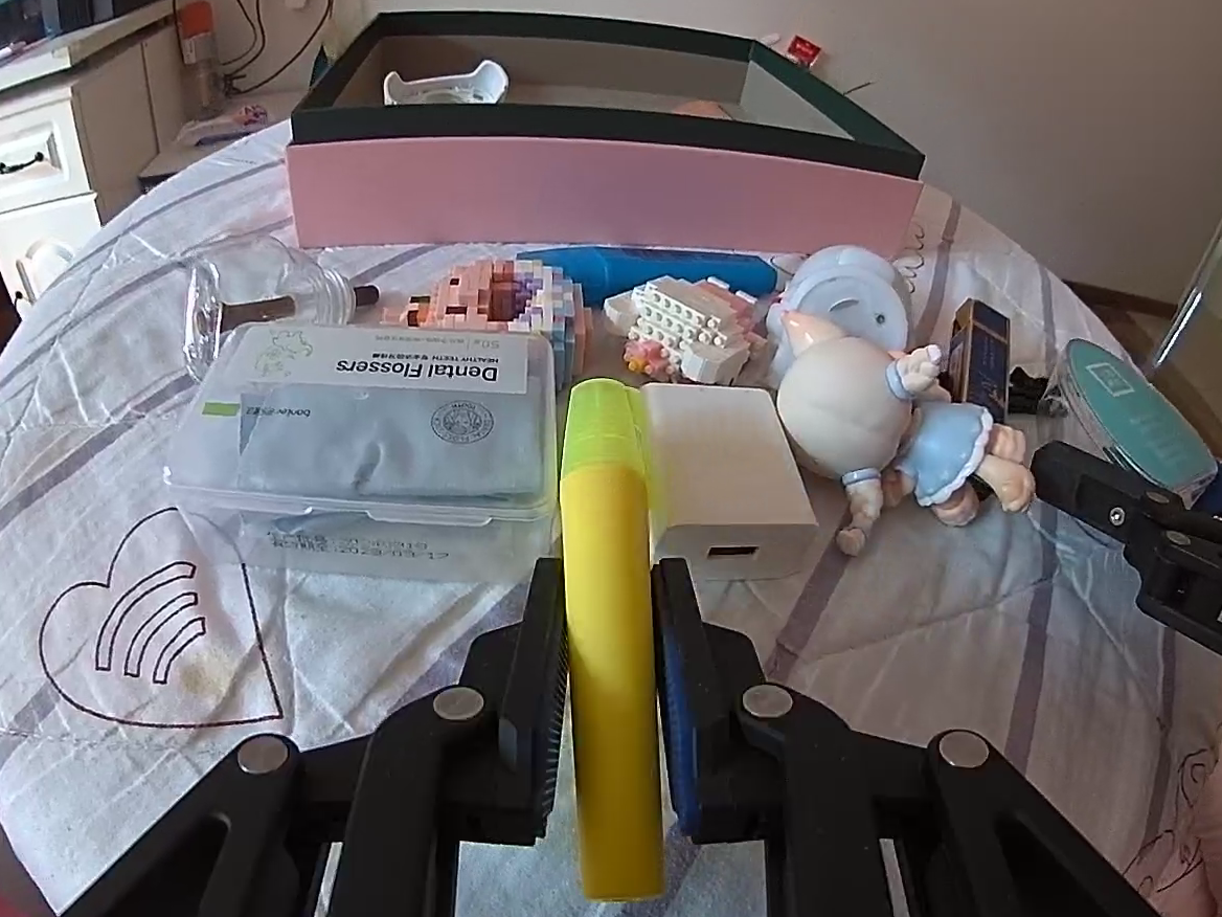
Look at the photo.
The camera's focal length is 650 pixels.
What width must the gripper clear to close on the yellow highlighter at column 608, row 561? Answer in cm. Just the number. 1.3
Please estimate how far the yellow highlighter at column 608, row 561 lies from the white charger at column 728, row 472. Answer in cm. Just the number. 6.1
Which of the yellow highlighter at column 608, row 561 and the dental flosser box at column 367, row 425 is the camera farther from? dental flosser box
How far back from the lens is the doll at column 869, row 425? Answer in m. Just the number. 0.156
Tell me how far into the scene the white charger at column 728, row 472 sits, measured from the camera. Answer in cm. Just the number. 15.0
